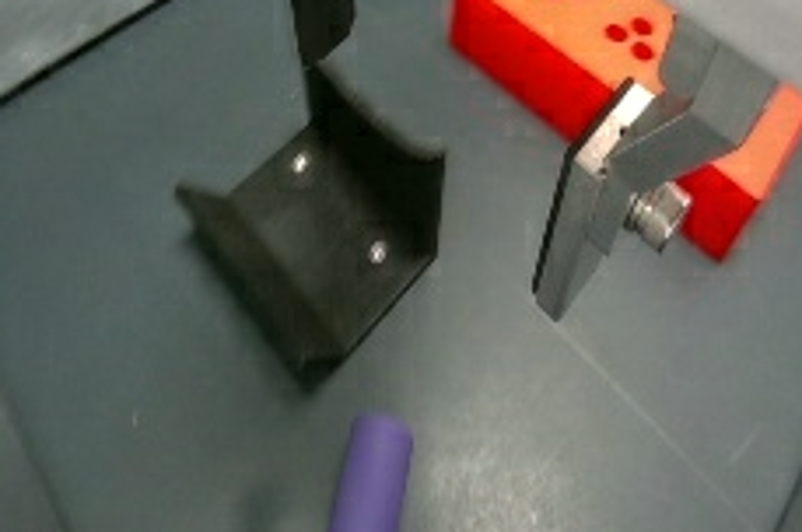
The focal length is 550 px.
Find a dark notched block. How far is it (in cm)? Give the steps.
Pixel: (330, 232)
Edge pixels: (273, 155), (399, 296)
Size in the image = √((399 − 273)² + (296 − 155)²) = 189 px
Actual size ≈ 11.7 cm
Depth = focal length × actual size ÷ size in the image = 550 × 11.7 ÷ 189 = 34.0 cm
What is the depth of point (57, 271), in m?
0.340
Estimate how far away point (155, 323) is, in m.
0.325
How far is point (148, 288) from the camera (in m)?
0.335
